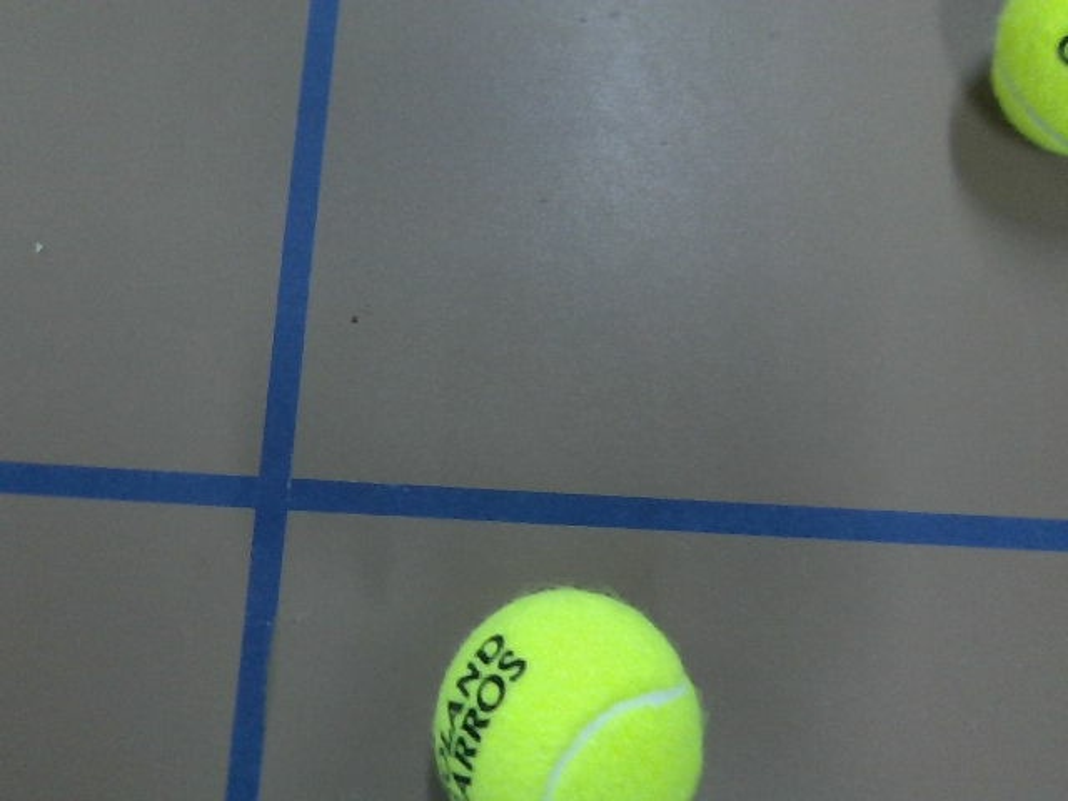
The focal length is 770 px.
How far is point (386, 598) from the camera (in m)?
0.239
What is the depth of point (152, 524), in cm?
24.1
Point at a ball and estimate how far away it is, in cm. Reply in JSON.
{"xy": [569, 701], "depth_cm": 17.5}
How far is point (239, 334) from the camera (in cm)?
24.9
